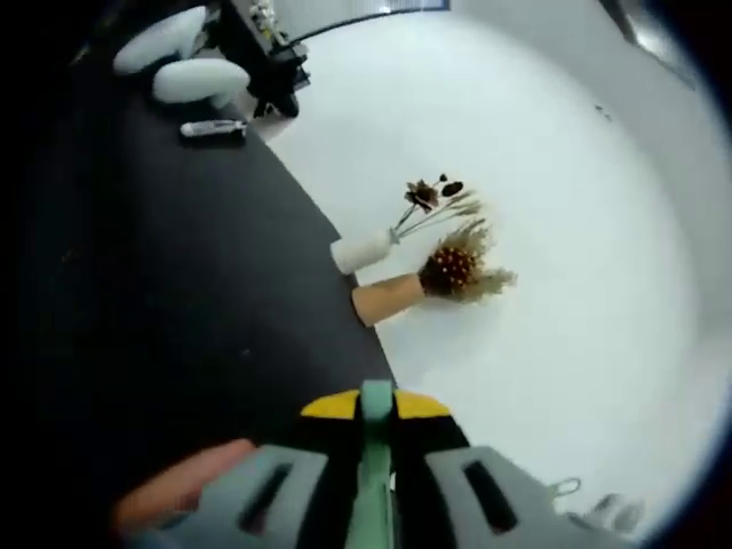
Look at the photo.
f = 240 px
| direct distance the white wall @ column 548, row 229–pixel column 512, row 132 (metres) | 0.397 |
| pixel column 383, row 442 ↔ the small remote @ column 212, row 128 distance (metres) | 0.251 |
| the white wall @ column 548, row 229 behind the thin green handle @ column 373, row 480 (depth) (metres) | 0.476 |
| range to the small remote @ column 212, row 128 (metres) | 0.138 |
